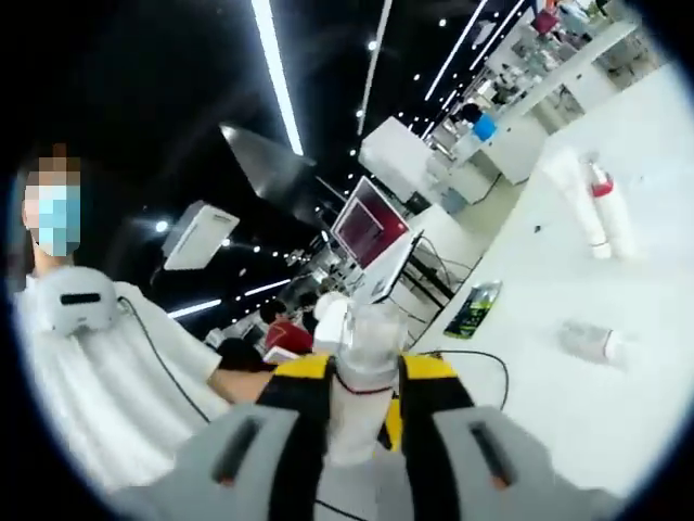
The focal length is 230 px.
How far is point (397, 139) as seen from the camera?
4468 millimetres

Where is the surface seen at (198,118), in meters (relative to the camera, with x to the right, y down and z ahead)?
(-1.523, -1.268, 1.420)

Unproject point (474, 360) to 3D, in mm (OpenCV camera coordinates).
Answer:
(201, 190, 341)

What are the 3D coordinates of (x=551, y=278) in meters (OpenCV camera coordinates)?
(0.340, 0.042, 0.303)

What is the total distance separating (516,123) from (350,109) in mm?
2817

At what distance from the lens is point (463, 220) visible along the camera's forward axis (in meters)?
3.679

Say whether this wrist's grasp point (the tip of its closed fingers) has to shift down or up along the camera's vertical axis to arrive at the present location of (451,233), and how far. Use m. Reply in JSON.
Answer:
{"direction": "up", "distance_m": 0.261}

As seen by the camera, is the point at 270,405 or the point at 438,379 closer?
the point at 270,405

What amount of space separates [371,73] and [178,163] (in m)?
3.029

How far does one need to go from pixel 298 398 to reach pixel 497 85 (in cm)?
580.2

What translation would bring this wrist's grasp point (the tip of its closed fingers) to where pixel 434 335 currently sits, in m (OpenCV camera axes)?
(0.169, 0.147, 0.397)

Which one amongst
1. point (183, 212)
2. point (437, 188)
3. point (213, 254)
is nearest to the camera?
point (183, 212)

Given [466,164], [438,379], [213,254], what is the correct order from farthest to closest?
[466,164], [213,254], [438,379]

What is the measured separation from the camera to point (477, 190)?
3427mm

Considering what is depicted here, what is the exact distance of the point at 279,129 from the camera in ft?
8.172

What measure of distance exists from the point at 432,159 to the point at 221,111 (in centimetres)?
352.8

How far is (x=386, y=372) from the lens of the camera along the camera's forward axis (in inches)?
3.94

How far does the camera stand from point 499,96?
3.399 meters

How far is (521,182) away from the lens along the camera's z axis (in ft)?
8.113

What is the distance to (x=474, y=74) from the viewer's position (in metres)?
3.815

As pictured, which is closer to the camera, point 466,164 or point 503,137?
point 503,137

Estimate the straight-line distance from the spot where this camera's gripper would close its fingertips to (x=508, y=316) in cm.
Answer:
34.7

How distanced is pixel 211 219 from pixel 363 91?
3185 millimetres

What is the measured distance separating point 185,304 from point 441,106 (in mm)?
7375

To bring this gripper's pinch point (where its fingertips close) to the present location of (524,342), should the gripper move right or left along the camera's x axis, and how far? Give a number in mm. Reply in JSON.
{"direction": "right", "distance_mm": 243}

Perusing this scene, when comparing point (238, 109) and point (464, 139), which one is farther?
point (464, 139)

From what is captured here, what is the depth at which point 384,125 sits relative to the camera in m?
4.494
